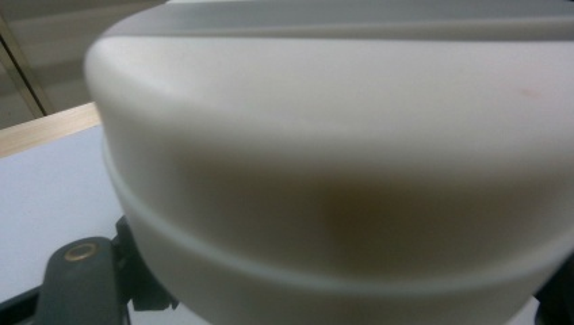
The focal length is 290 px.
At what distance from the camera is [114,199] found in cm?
17.6

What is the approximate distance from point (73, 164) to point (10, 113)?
1220mm

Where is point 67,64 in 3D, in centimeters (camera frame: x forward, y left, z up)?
(113.1, 85.5, 38.3)

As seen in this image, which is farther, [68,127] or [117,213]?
[68,127]

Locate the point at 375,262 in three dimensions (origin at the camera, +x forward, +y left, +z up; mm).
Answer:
(49, -15, -17)

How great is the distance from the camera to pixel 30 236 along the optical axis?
0.155 m

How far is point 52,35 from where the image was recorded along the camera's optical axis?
3.482 feet

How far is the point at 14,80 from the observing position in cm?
103.1

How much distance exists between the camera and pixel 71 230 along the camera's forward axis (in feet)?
0.518

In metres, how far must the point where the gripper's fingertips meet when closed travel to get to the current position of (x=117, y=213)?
0.122

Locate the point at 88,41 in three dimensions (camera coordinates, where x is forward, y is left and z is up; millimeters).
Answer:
(1153, 785, 481)

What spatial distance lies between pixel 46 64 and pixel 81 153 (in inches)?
47.26

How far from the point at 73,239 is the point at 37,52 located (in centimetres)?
127.0

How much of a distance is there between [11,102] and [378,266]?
1.435m

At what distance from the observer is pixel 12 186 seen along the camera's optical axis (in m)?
0.185

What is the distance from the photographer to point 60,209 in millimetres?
170

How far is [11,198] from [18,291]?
0.076m

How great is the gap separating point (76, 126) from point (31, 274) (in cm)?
19.6

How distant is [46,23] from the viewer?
1037mm

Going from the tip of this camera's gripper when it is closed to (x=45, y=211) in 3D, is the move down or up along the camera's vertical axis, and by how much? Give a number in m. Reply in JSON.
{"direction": "down", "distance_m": 0.021}

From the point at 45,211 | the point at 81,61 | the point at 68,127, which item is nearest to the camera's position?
the point at 45,211

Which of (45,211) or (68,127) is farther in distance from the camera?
(68,127)

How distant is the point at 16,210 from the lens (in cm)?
16.9

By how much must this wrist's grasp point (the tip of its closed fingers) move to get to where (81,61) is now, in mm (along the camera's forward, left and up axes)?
(1049, 829, 412)

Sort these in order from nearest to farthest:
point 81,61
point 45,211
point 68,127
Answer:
point 45,211 → point 68,127 → point 81,61
